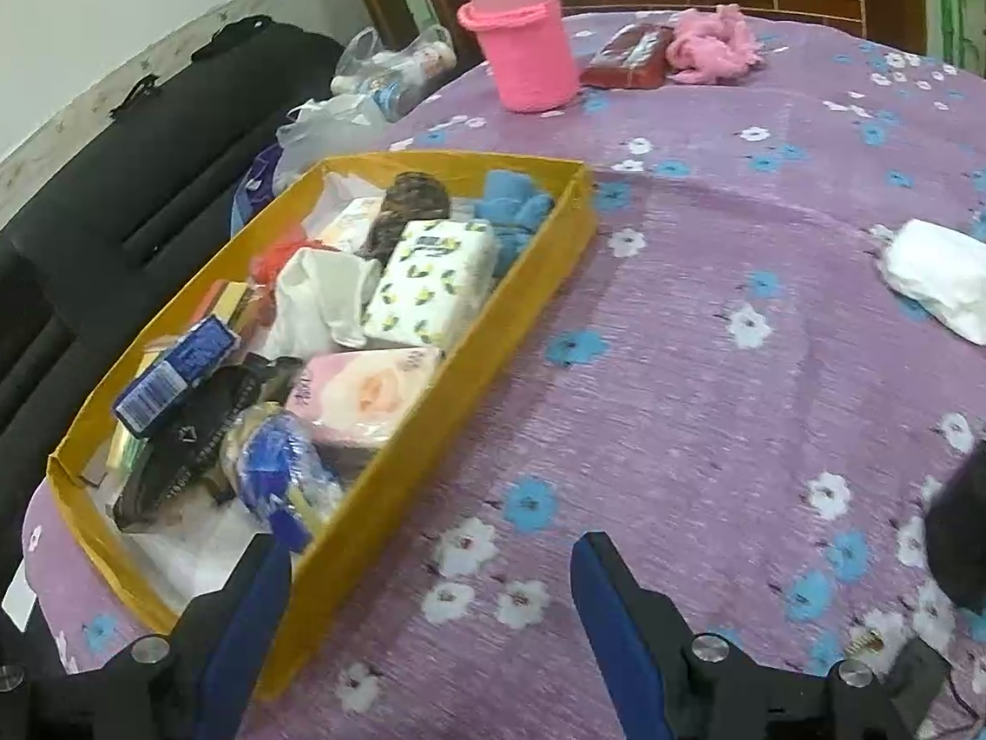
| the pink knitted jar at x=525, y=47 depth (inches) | 14.5 |
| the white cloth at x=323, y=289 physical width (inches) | 1.8 |
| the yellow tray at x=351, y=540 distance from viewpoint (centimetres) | 19.1 |
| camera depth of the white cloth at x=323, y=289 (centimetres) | 26.5 |
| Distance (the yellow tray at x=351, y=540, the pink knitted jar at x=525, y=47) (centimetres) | 40.4 |
